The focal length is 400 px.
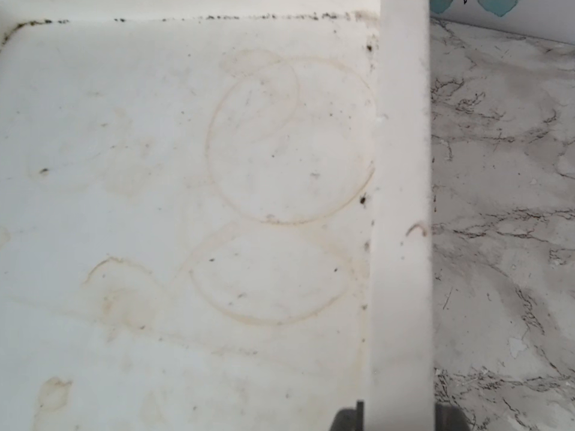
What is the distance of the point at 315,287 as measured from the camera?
12.4cm

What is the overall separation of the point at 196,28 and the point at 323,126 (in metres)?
0.072

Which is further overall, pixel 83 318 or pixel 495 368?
pixel 495 368

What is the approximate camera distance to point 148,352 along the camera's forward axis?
13.8cm

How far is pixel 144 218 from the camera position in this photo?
15.4 cm

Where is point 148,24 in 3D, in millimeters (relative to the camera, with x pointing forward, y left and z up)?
(185, 54, 74)

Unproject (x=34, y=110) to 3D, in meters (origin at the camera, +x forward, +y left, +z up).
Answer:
(0.192, 0.098, 0.040)

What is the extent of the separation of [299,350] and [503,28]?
0.445 metres

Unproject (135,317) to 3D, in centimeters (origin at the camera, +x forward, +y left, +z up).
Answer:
(14.3, 4.5, -3.0)

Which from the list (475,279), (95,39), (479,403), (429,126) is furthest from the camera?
(475,279)

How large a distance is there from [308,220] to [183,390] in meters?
0.059

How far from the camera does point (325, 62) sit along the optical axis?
14.8cm

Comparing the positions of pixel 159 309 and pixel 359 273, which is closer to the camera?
pixel 359 273

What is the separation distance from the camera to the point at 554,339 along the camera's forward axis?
30.0 centimetres

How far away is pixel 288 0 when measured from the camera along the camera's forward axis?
15.6 cm

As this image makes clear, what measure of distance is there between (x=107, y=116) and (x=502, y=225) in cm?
31.5

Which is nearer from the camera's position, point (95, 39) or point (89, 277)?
point (89, 277)

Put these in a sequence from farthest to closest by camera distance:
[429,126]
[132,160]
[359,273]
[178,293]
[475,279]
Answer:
1. [475,279]
2. [132,160]
3. [178,293]
4. [359,273]
5. [429,126]

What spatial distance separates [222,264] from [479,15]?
42.8 centimetres

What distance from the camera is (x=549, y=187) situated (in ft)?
1.109

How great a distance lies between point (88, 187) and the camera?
0.168 metres

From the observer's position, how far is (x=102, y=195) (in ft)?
0.539

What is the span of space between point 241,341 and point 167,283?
32 millimetres
